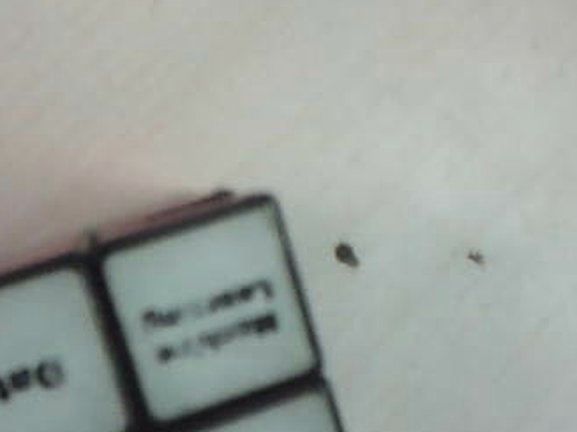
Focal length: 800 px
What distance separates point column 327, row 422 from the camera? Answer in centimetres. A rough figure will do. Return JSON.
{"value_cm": 8}
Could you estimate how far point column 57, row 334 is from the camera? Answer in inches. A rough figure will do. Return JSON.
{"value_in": 3}
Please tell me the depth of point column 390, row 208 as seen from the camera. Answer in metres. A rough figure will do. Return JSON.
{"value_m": 0.14}
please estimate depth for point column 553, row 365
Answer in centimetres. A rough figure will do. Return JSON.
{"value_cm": 15}
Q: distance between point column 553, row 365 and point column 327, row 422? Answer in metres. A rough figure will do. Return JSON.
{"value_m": 0.08}
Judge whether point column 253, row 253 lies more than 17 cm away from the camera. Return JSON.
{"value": false}
